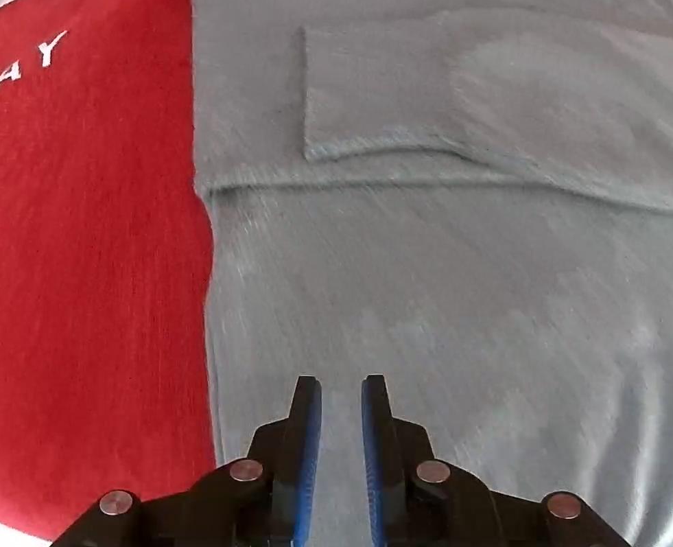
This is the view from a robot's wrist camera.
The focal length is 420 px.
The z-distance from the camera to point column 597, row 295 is 18.2 centimetres.
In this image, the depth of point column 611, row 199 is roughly 18.3 centimetres.
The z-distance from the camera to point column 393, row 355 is 18.6 centimetres.
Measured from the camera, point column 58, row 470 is 21.8 centimetres away.
